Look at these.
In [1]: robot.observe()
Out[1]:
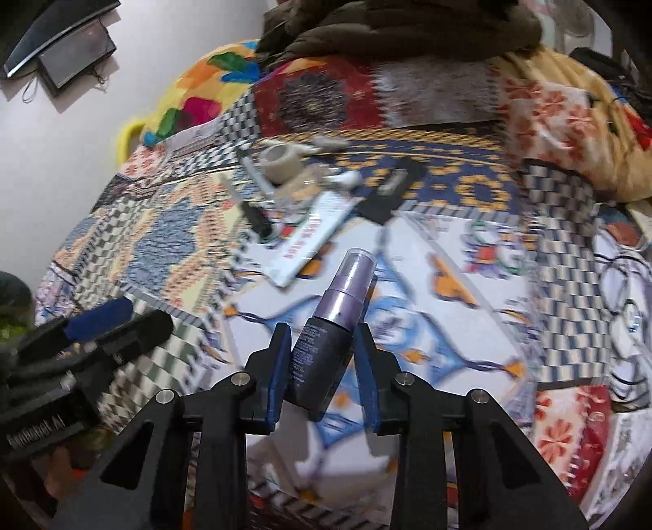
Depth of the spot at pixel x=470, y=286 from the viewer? I'd estimate 0.127m.
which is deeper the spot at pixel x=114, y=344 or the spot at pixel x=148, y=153 It would be the spot at pixel x=148, y=153.
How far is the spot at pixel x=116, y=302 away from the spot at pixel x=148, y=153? Around 0.664m, point to point.
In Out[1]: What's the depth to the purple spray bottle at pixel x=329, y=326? Looks like 0.115m.
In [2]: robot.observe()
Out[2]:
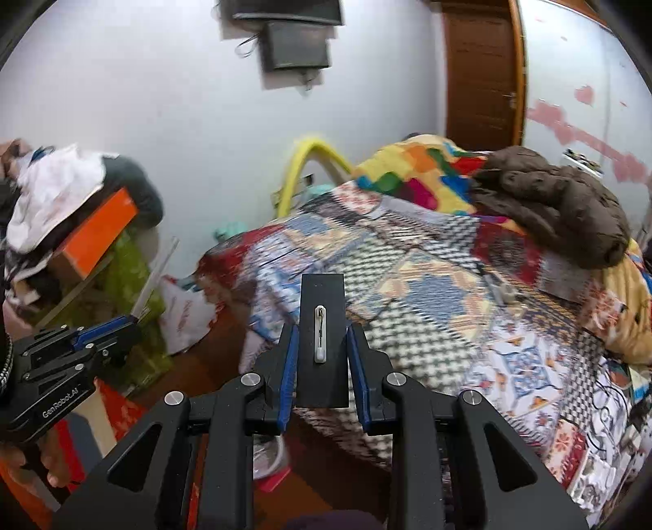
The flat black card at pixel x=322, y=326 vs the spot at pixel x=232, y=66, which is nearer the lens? The flat black card at pixel x=322, y=326, I think.
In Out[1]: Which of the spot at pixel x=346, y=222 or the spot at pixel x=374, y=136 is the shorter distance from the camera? Looks like the spot at pixel x=346, y=222.
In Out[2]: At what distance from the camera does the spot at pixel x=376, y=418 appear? The camera is 0.063m from the spot at pixel x=376, y=418.
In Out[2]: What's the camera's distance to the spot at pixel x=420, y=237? The camera is 0.603m from the spot at pixel x=420, y=237.
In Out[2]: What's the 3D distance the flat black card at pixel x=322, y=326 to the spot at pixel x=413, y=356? That's roughly 0.304m.
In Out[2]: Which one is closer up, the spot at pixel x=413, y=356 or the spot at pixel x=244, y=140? The nearer one is the spot at pixel x=413, y=356.
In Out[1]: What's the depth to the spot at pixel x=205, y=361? Around 0.152m.
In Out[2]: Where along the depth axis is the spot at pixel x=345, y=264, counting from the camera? It's 0.555m away.
